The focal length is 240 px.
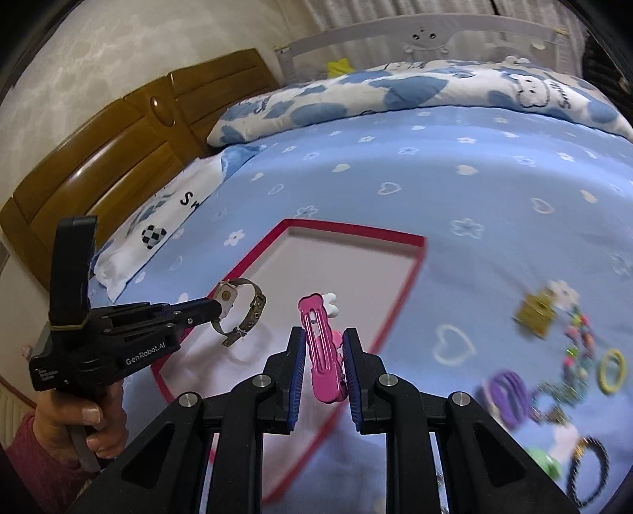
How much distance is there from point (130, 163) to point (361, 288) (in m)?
1.053

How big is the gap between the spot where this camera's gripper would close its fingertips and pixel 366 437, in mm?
96

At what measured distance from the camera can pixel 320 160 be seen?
0.531 meters

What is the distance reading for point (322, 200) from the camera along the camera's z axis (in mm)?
403

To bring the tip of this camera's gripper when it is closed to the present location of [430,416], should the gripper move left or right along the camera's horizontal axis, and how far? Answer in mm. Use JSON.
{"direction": "right", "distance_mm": 33}

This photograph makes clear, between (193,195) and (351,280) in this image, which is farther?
(193,195)

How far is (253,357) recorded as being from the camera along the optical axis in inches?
9.21

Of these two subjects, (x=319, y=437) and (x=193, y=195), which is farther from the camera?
(x=193, y=195)

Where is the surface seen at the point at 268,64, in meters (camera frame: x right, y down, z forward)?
(-0.363, -1.425, 1.202)

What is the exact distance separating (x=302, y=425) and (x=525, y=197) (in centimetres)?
39.7

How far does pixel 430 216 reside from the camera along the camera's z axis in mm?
289

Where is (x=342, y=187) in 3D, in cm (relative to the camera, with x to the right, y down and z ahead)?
(3.8, -14.7, 41.0)

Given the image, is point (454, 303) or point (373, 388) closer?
point (373, 388)

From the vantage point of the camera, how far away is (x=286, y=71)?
1241 mm

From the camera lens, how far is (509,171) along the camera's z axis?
11.66 inches

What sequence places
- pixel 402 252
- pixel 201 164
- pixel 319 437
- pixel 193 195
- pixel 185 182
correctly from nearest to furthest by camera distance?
pixel 319 437, pixel 402 252, pixel 193 195, pixel 185 182, pixel 201 164

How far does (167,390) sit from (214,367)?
0.220ft

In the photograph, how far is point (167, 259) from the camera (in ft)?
1.552

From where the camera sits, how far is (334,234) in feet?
1.034

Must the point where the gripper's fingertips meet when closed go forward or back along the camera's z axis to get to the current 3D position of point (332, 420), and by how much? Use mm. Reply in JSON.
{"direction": "forward", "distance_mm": 26}

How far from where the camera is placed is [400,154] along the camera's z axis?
16.96 inches

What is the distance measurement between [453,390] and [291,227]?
0.298 meters

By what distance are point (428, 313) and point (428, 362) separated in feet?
0.158

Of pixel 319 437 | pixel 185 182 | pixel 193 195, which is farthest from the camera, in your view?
pixel 185 182

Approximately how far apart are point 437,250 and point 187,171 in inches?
38.89

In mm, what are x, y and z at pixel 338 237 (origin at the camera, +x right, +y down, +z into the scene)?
(22, -43, 312)

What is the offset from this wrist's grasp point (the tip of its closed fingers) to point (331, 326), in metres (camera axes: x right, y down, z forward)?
(0.009, 0.017, 0.105)
